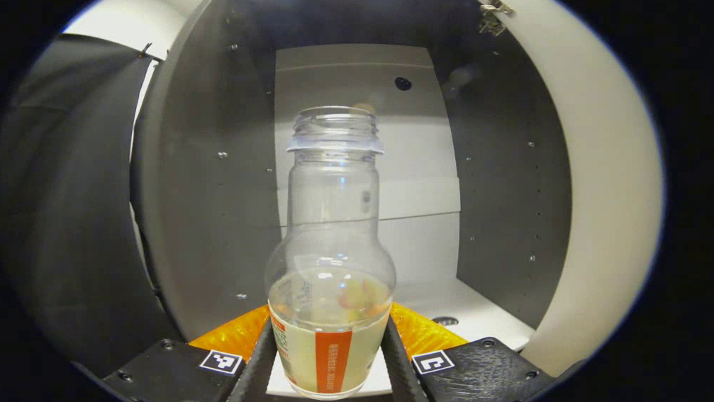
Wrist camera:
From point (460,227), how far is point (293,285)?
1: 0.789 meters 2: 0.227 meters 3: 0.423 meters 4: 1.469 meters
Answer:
3
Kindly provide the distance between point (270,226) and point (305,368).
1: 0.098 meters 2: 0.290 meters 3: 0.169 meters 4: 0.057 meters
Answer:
2
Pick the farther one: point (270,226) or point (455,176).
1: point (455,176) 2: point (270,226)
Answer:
1
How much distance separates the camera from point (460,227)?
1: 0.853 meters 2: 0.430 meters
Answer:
2
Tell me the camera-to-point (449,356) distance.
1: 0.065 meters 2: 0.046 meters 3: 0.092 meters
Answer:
1
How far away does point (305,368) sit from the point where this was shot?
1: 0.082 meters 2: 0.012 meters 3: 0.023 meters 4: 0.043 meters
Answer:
1
